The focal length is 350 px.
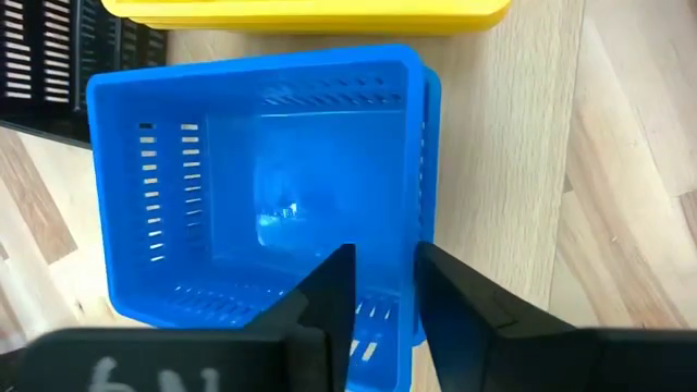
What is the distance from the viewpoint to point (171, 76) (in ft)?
0.449

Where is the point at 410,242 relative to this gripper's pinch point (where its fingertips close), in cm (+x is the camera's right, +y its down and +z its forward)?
(0.8, -0.5, 0.1)

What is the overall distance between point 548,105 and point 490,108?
0.027 m

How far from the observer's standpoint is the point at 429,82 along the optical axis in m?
0.120

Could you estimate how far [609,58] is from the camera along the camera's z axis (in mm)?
196

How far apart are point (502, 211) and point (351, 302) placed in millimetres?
129

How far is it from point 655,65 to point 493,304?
8.21 inches

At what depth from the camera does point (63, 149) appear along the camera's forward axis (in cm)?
30.7

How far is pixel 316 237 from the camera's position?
20.4 cm

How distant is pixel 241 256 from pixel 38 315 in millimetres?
290

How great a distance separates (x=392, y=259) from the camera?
19.1 cm

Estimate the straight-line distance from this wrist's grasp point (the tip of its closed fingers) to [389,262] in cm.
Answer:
8.5

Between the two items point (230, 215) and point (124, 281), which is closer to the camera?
point (124, 281)

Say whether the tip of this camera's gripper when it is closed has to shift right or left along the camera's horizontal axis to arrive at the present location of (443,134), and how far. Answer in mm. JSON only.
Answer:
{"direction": "right", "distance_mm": 38}

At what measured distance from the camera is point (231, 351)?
0.109ft

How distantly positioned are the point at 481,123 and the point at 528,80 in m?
0.030

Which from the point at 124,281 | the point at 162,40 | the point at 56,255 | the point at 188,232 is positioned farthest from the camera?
the point at 56,255

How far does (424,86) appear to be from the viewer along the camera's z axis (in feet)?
0.348

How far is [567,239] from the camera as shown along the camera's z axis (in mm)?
216

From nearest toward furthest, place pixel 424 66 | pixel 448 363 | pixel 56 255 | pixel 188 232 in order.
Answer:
1. pixel 448 363
2. pixel 424 66
3. pixel 188 232
4. pixel 56 255

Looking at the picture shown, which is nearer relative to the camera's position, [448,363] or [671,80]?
[448,363]

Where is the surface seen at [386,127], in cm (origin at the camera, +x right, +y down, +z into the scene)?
(1.8, -3.7, 18.3)

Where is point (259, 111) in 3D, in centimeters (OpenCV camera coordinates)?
(-5.2, -4.9, 19.8)

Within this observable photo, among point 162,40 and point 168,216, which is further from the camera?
point 162,40

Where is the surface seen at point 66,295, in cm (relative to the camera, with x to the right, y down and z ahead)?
(-27.5, 9.3, 33.5)

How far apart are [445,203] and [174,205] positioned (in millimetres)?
150

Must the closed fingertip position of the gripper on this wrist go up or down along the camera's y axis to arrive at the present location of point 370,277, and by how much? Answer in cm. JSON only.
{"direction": "down", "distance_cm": 2.5}
